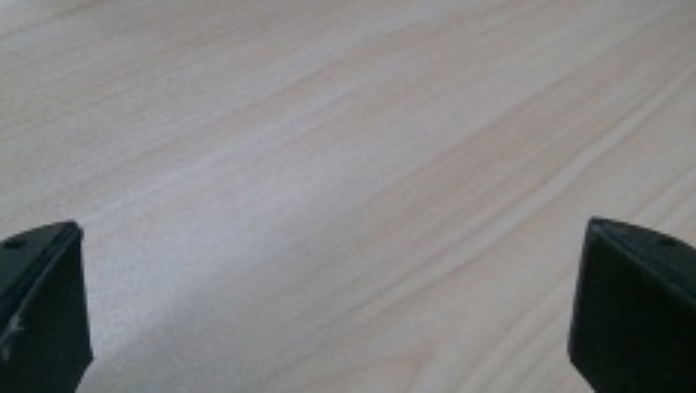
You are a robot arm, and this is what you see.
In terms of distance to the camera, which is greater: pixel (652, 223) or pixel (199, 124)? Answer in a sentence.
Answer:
Between pixel (199, 124) and pixel (652, 223), the one that lies farther from the camera is pixel (652, 223).
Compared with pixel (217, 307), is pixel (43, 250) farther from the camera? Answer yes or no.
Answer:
no
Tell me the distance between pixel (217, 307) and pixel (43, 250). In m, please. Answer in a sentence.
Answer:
The Euclidean distance from pixel (217, 307) to pixel (43, 250) measures 0.063 metres.
